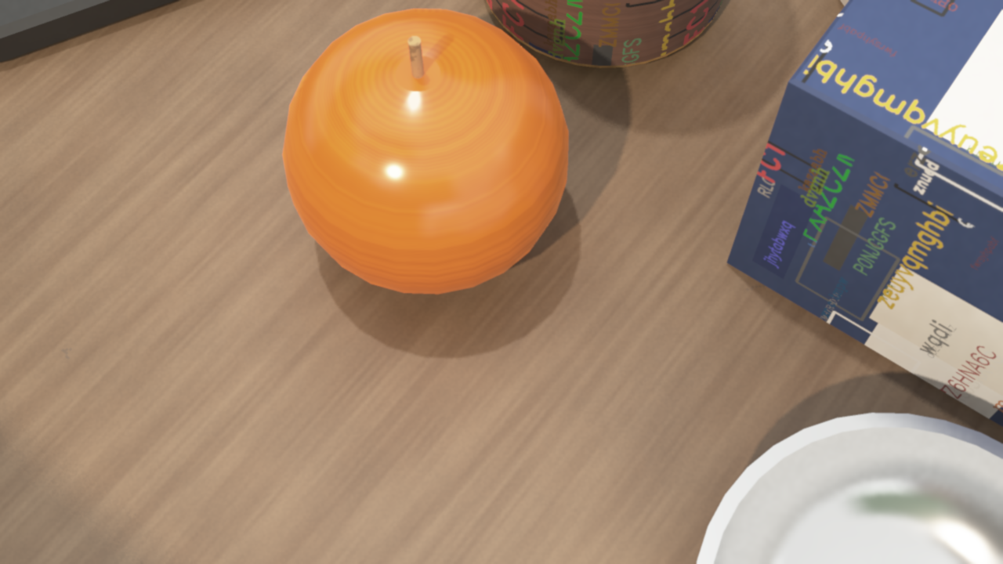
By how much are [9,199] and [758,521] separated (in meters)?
0.192

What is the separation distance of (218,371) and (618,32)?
0.409 feet

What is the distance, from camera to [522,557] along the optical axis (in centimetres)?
25.2

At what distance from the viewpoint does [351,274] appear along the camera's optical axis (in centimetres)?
28.2

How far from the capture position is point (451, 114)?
0.235 meters

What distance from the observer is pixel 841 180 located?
231 mm

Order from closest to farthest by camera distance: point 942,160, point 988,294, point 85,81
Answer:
point 942,160 < point 988,294 < point 85,81

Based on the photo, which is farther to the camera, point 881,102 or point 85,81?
point 85,81

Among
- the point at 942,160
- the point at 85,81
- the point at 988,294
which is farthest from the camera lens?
the point at 85,81

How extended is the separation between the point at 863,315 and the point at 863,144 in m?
0.056

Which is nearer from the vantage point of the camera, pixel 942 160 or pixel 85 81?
pixel 942 160

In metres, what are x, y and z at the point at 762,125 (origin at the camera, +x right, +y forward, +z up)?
(0.066, 0.300, 0.039)

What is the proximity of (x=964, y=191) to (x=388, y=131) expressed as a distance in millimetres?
107

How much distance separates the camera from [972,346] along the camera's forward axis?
24.7 centimetres

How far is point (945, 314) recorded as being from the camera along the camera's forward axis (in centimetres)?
24.4

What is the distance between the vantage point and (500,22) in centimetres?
31.0

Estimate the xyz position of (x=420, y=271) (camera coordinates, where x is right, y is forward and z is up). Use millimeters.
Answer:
(-17, 247, 2)

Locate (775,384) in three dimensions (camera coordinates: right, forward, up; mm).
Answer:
(61, 269, -23)

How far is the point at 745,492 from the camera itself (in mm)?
232

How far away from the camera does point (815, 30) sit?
31.4cm

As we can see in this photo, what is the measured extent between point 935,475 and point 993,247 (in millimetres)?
53
